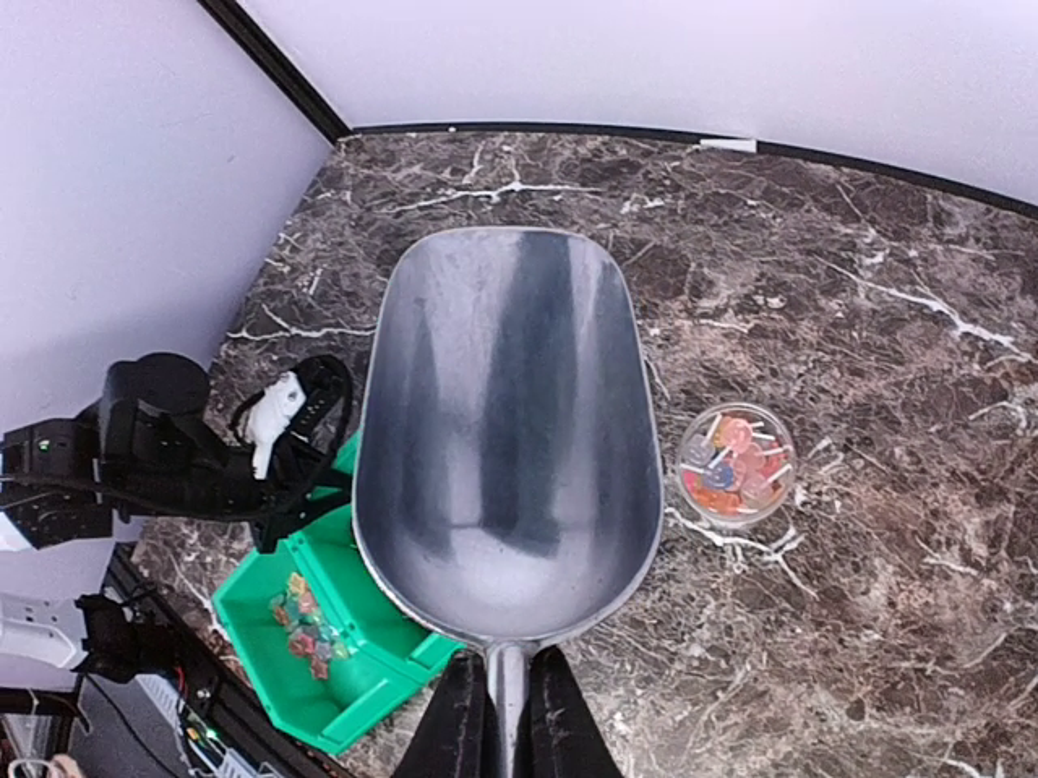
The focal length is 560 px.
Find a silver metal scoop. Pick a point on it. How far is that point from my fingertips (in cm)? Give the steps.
Where the fingertips would meet: pixel (505, 671), depth ≈ 9.4 cm
Silver metal scoop: pixel (510, 482), depth ≈ 10.9 cm
Ahead = object depth − fingertip depth = 10.9 − 9.4 = 1.5 cm
Right of the fingertips ≈ 0.1 cm
Down from the fingertips ≈ -3.4 cm
Distance = √(ahead² + right² + down²) = √(1.5² + 0.1² + (-3.4)²) = 3.7 cm
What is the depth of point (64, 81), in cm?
44.6
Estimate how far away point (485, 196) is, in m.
0.60
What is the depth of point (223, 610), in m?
0.43
